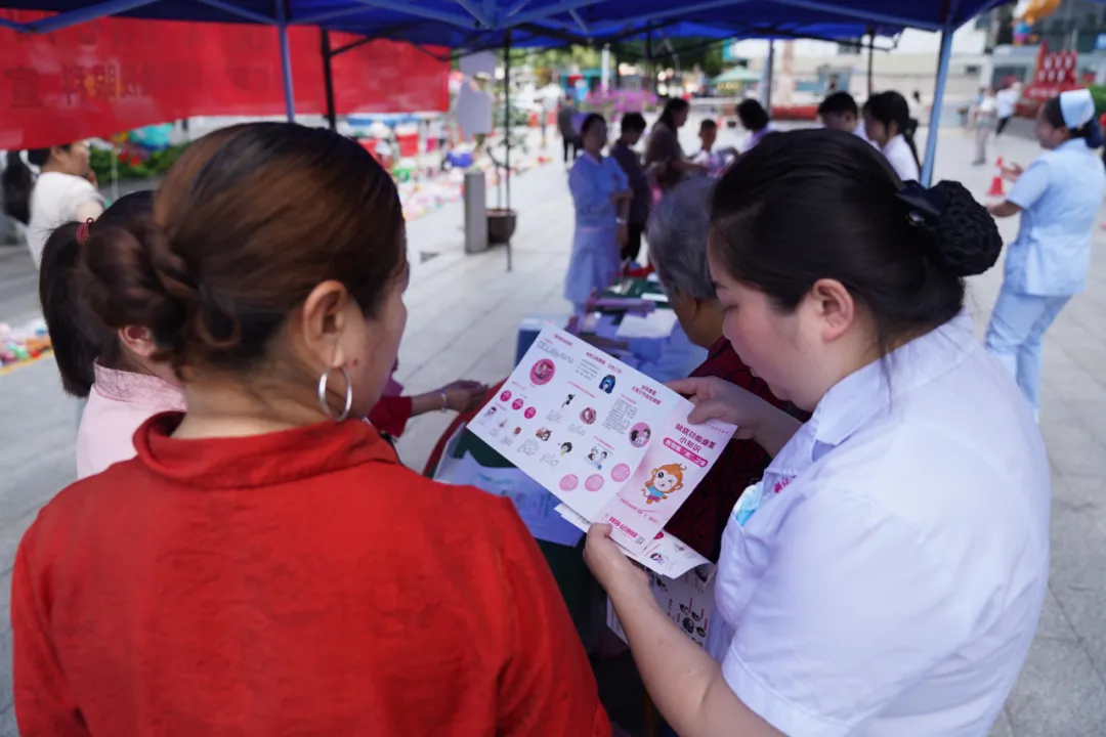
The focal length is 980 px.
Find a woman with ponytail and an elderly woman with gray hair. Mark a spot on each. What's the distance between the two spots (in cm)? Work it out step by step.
Woman with ponytail: at (100, 348), depth ≈ 164.0 cm
Elderly woman with gray hair: at (723, 363), depth ≈ 169.0 cm
Gap in the image plane ≈ 105.6 cm
Depth gap = 169.0 - 164.0 = 5.0 cm
Straight-line distance = √(gap in the image plane² + depth gap²) = √(105.6² + 5.0²) = 105.7 cm
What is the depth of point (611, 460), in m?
1.498
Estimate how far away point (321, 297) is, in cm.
96.3
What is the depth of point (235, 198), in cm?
93.4
